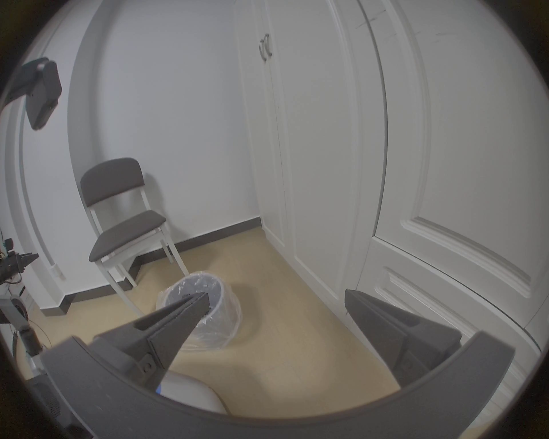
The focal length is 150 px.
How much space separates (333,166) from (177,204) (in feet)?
3.444

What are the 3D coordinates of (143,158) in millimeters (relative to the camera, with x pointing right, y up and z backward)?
(-872, 420, -733)

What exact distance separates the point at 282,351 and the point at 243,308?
0.266 m

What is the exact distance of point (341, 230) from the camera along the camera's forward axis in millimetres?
379

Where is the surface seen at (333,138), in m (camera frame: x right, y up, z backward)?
(0.140, 0.195, -0.306)

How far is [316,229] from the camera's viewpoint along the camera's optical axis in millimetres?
481

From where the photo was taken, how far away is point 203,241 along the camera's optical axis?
1.132 metres

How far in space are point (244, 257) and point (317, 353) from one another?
0.699 meters

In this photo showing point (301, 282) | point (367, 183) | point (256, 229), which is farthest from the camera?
point (256, 229)

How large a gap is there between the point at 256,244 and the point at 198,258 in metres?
0.444

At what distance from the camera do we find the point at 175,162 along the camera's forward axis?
84.9cm

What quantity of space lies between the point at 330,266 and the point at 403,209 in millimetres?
318

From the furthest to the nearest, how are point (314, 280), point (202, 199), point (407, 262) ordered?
1. point (202, 199)
2. point (314, 280)
3. point (407, 262)

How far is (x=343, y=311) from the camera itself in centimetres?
46.1

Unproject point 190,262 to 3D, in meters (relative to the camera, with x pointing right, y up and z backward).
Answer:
(-0.603, -0.297, -0.952)

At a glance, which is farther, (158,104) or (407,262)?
(158,104)

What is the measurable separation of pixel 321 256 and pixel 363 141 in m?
0.382

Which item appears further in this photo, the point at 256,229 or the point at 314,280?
the point at 256,229

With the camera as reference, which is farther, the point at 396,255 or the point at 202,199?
the point at 202,199

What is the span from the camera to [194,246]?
1110 millimetres

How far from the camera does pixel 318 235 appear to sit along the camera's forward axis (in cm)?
48.6

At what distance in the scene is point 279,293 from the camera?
0.691 meters

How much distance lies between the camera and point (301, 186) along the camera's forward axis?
48.6 cm
